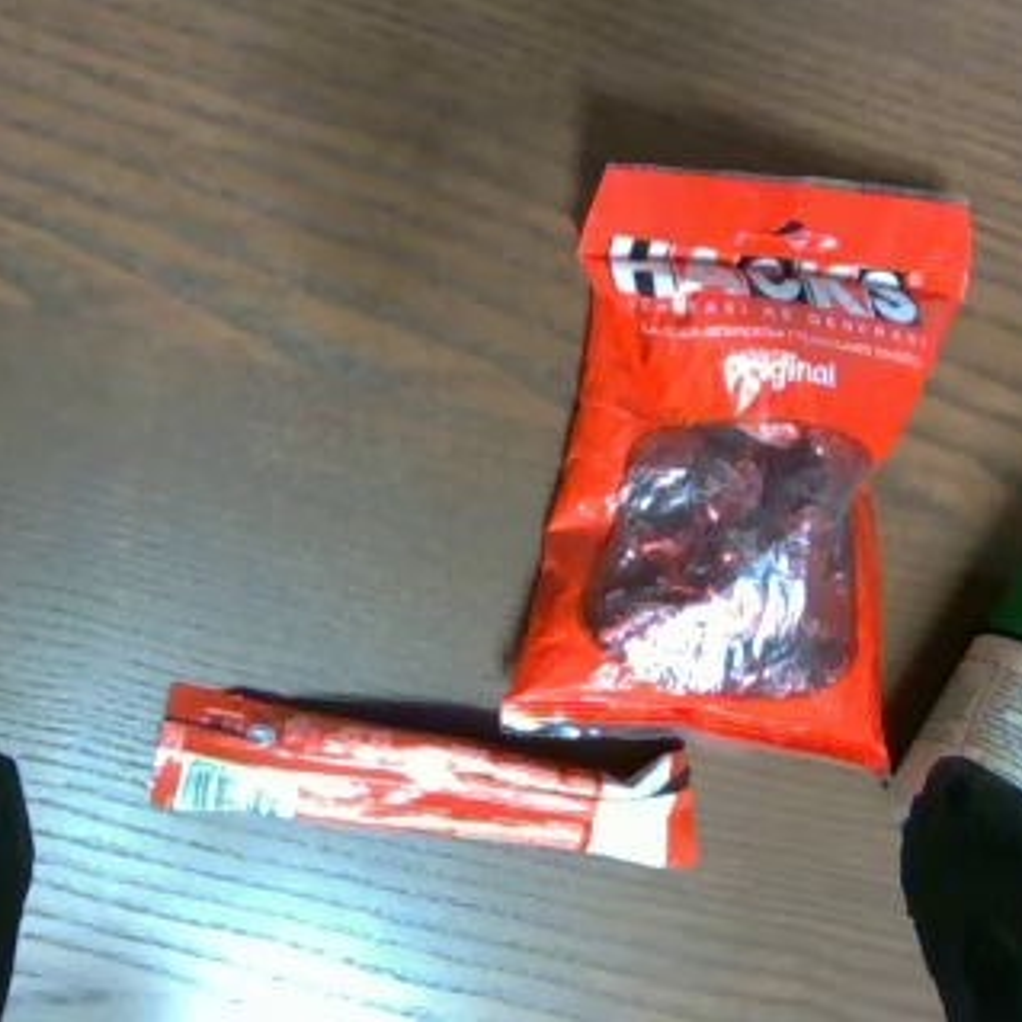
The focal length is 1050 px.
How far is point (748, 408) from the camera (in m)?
0.279
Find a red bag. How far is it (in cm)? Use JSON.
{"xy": [776, 283], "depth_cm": 27.8}
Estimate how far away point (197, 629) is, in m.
0.290
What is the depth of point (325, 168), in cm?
29.2
